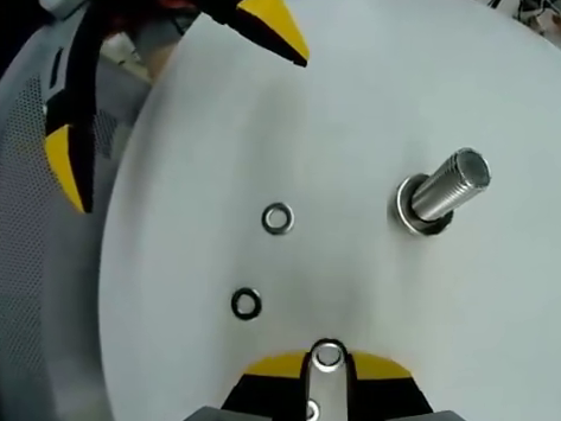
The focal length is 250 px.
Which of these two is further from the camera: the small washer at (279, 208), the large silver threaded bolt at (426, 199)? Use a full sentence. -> Checking the small washer at (279, 208) against the large silver threaded bolt at (426, 199), the farther from the camera turns out to be the small washer.
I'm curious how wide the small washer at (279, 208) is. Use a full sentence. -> Measured across, the small washer at (279, 208) comes to 20 millimetres.
